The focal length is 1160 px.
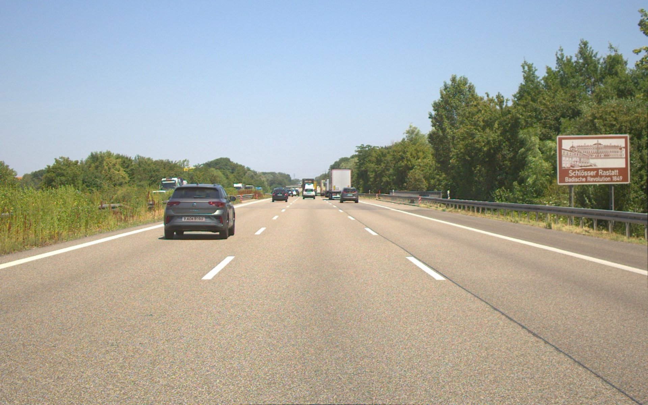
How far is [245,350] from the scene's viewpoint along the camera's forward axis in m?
10.6

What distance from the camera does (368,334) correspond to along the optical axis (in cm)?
1174

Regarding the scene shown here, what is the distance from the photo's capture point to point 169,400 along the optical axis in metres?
8.10

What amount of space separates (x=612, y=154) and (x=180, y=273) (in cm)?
3194

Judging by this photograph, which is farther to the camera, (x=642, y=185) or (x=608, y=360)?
(x=642, y=185)

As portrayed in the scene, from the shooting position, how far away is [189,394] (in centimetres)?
841

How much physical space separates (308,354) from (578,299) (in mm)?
6693

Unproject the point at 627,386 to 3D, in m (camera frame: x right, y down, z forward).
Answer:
(2.34, 1.43, 8.84)

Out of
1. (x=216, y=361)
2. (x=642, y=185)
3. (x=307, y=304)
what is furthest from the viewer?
(x=642, y=185)

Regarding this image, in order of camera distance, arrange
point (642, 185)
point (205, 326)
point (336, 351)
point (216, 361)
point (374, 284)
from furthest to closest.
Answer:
point (642, 185) → point (374, 284) → point (205, 326) → point (336, 351) → point (216, 361)

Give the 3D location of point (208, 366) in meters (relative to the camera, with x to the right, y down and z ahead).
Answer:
(-0.95, 1.39, 9.68)

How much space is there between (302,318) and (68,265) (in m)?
9.30

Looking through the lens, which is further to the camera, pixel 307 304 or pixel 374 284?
pixel 374 284

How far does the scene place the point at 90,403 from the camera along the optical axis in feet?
26.0

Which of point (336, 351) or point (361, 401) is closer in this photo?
point (361, 401)

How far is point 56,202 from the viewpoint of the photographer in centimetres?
3328

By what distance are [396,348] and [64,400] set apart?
3626 millimetres

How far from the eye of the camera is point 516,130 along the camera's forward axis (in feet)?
243

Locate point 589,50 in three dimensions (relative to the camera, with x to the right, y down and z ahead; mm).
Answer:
(18001, -9867, 77778)

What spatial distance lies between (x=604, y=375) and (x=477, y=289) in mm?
7645

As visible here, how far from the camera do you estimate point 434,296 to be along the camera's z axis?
15.9 meters

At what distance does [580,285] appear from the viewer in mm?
17623

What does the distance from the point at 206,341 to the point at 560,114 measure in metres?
59.2
